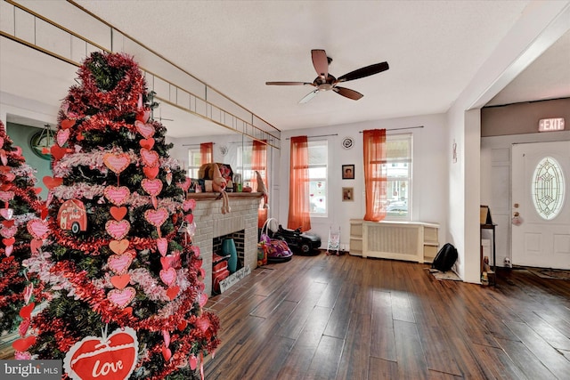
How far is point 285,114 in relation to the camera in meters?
4.48

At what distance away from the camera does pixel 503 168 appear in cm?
406

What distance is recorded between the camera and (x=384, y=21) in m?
2.02

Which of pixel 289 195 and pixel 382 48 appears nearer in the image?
pixel 382 48

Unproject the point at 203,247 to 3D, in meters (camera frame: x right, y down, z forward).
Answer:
(-0.95, 0.68, 2.81)

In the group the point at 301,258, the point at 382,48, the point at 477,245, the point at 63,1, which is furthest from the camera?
the point at 301,258

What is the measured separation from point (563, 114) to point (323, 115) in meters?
3.63

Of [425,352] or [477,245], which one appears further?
[477,245]

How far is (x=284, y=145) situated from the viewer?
569cm

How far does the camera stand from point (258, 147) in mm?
5750

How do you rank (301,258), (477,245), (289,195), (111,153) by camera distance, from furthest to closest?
1. (289,195)
2. (301,258)
3. (477,245)
4. (111,153)

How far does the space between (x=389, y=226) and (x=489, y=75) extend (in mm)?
2790

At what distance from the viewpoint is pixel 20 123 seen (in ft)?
11.9

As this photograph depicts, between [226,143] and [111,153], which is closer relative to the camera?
[111,153]

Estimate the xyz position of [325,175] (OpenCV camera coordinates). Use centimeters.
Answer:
(90, -32, 537)

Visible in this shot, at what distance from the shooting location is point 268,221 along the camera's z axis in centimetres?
508

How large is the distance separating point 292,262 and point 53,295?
3.66 meters

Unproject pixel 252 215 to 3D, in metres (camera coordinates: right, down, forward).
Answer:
(-0.54, 0.43, 4.02)

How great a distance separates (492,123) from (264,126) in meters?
4.18

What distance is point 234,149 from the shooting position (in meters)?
6.07

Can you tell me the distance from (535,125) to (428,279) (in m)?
3.02

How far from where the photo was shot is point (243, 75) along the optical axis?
9.76ft

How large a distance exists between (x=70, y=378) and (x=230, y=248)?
103 inches
